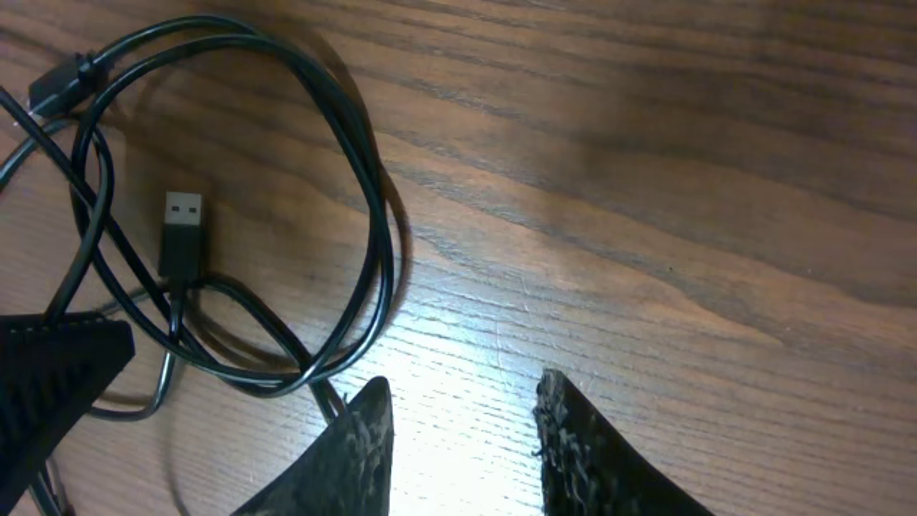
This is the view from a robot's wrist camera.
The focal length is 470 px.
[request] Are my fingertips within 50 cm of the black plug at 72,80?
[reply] yep
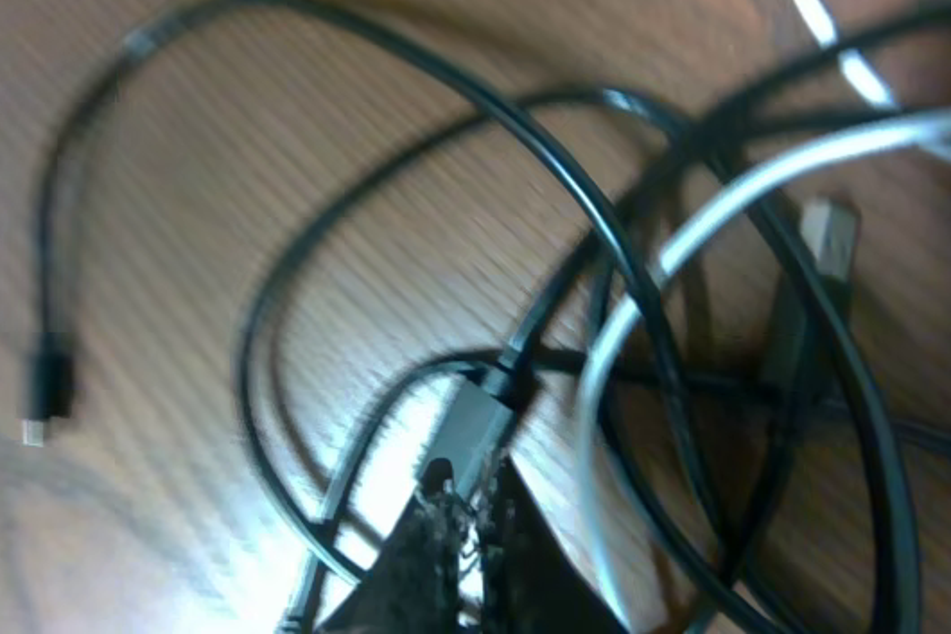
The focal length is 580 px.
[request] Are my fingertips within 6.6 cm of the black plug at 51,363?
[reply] nope
